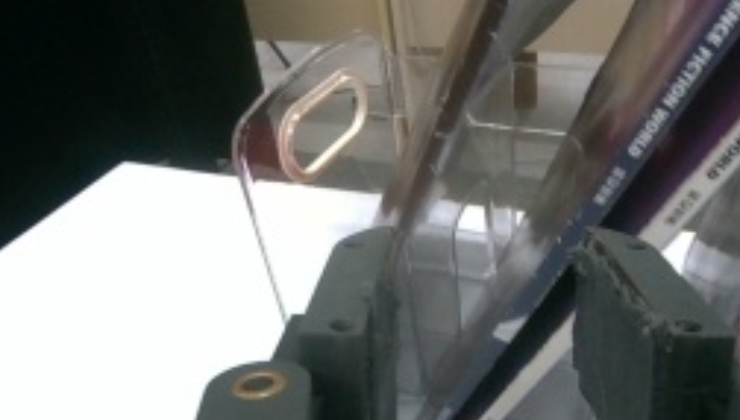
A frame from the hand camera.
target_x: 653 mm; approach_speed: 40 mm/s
Work out whether the leaning thin purple-spined magazine at (632,130) or the point at (133,83) is the more distant one. the point at (133,83)
Camera distance of the point at (295,110)? Report lengths in mm. No need to be exact. 318mm
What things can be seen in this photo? Leaning magazines, a clear plastic holder with an oval ring, a white tabletop and the gripper's jaws.
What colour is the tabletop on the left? Bright white
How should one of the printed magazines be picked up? Grip it gently by the spine, without bending the pages
The point at (468,392) and the point at (559,306): which of them is farther from the lens? the point at (468,392)
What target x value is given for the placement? The target x value is 653 mm.
